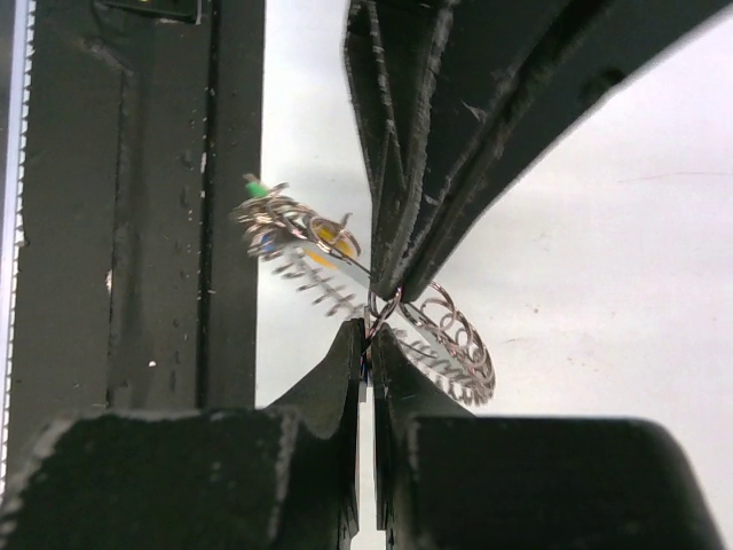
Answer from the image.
> depth of the point at (477, 332)
approximately 388 millimeters
> In terms of depth, which comes first from the camera: the point at (676, 70) or the point at (352, 329)?
the point at (352, 329)
> hey which is further back, the point at (164, 204) or the point at (592, 314)
the point at (592, 314)
> Estimate how far from the lens the point at (644, 368) is.
approximately 436 millimeters
> How far from the camera would you say the point at (173, 56) is?
approximately 336 millimeters
> What's the spatial distance between the point at (477, 332) and the point at (352, 329)?
approximately 278 millimeters
